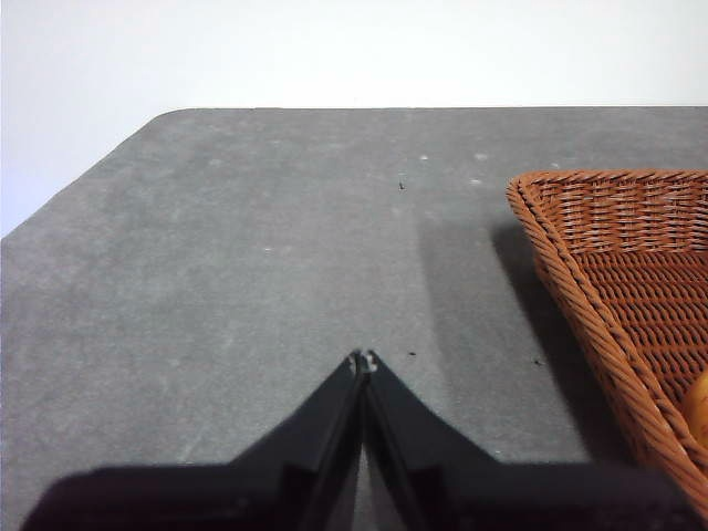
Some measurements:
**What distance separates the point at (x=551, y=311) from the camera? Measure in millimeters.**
333 millimeters

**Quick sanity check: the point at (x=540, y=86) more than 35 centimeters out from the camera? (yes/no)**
Yes

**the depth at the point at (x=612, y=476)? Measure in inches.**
2.2 inches

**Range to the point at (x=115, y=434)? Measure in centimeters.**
25.3 centimeters

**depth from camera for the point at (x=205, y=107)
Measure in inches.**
28.4 inches

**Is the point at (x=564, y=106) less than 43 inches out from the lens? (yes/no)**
Yes

